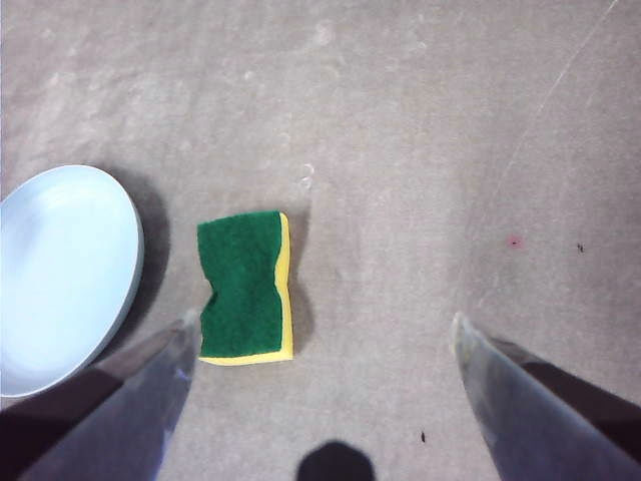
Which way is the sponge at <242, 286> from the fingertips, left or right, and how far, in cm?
5.7 to the left
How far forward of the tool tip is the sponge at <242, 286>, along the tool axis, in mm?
158
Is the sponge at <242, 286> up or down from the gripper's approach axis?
down
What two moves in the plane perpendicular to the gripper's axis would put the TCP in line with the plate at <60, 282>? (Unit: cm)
23.2 to the left / 10.5 down
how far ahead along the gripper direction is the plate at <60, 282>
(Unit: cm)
24.0
